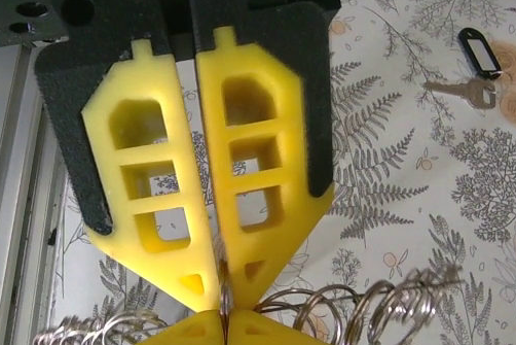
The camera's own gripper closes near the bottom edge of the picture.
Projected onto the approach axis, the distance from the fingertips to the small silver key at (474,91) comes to 0.223 metres.
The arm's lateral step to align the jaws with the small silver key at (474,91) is 0.189 metres to the right.
